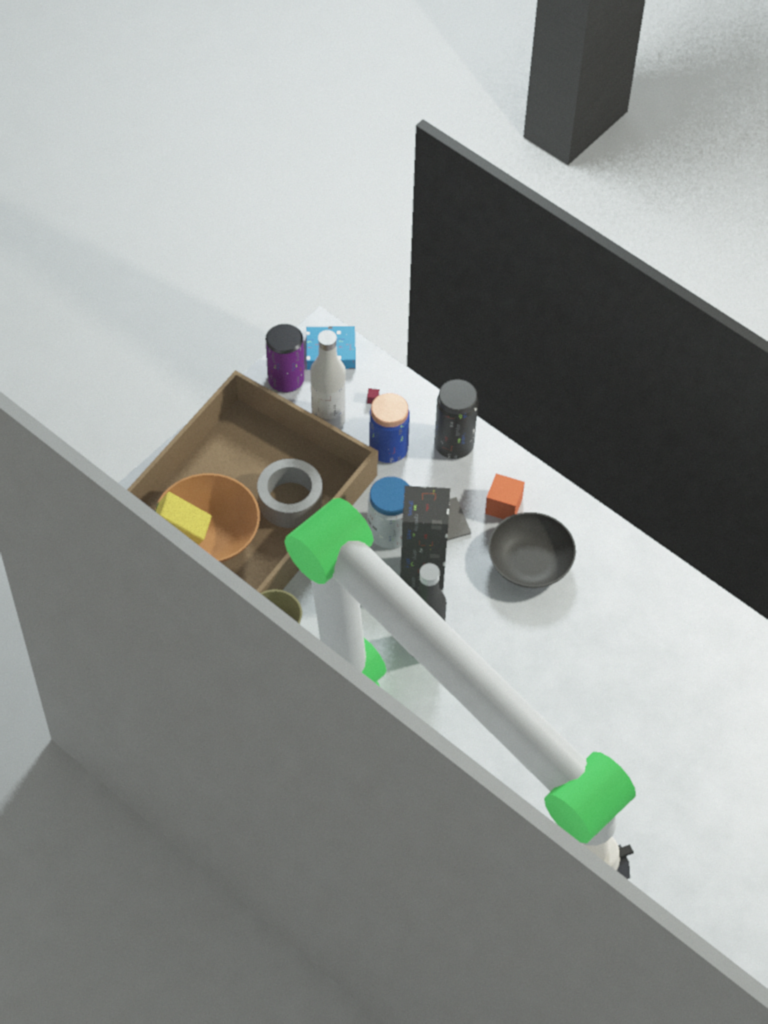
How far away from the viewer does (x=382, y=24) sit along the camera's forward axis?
499.1 centimetres

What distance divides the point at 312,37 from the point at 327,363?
1.777 metres

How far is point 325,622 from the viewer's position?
9.966 ft

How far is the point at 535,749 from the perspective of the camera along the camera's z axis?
9.154ft

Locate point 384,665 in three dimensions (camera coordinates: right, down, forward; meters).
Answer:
(0.001, 0.239, 3.188)

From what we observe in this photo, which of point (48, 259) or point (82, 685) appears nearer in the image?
point (82, 685)

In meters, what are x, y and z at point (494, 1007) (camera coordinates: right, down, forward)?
(0.170, 0.762, 3.150)

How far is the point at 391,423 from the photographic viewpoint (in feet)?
11.297

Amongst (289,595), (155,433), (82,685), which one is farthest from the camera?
(155,433)

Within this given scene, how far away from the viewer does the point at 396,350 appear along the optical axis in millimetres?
4451

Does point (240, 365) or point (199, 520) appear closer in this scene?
point (199, 520)

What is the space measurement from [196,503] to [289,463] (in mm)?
172

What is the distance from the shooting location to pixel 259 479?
346.2cm

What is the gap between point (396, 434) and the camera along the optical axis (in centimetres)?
346.9

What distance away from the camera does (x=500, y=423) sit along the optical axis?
13.532 ft

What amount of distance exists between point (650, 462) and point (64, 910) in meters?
1.362

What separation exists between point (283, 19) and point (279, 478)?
188.7cm
